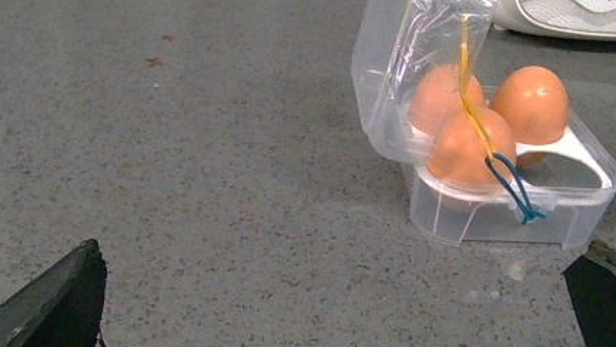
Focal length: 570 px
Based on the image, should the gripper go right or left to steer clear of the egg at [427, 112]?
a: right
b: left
b
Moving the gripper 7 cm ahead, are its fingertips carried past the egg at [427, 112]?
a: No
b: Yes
a
